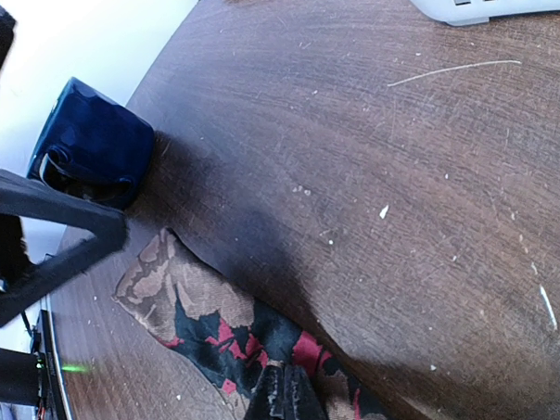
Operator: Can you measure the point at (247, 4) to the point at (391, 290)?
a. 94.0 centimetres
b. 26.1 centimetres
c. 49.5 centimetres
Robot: b
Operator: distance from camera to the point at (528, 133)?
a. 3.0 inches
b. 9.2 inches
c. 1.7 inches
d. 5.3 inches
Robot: a
